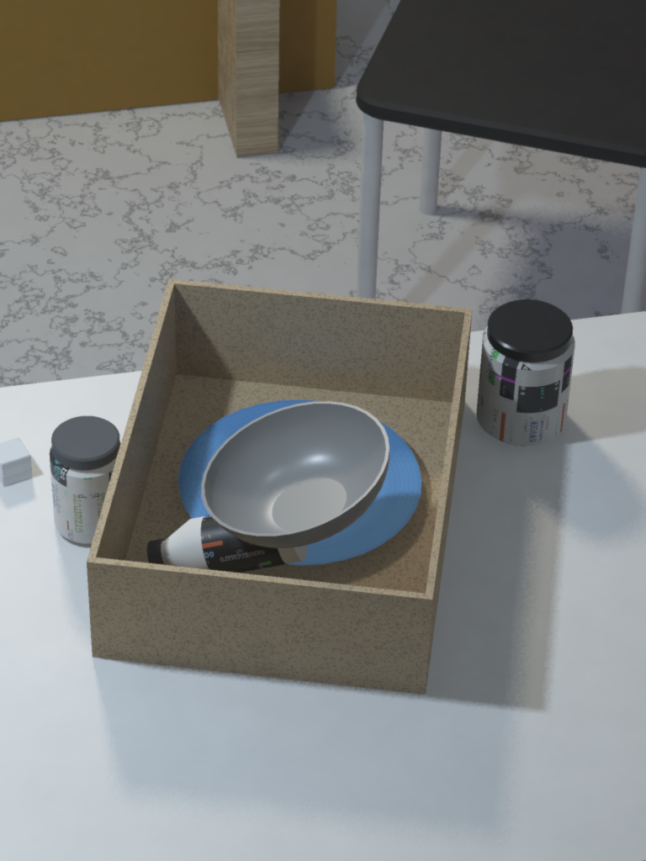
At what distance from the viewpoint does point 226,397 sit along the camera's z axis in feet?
8.040

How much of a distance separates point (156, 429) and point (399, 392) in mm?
251

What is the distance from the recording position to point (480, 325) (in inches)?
143.28

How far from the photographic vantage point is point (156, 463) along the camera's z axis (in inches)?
93.49

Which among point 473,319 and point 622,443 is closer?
point 622,443

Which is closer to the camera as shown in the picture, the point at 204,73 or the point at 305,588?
the point at 305,588

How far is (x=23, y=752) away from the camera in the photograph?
2.101 m

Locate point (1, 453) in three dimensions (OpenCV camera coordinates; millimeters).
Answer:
(-308, 22, 2341)

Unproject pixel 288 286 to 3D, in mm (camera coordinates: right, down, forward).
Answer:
(-53, -219, 3700)

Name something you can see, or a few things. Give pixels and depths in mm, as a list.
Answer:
- jar (526, 372): 2340 mm

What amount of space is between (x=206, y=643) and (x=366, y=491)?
19.9 centimetres

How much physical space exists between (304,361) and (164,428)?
0.513 ft

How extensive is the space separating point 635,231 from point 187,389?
1.021 metres

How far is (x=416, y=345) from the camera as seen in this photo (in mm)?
2409

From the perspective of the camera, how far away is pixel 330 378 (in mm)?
2453

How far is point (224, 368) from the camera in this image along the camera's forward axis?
2.462 m

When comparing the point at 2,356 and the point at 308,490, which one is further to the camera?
the point at 2,356

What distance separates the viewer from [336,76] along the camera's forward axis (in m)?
4.129
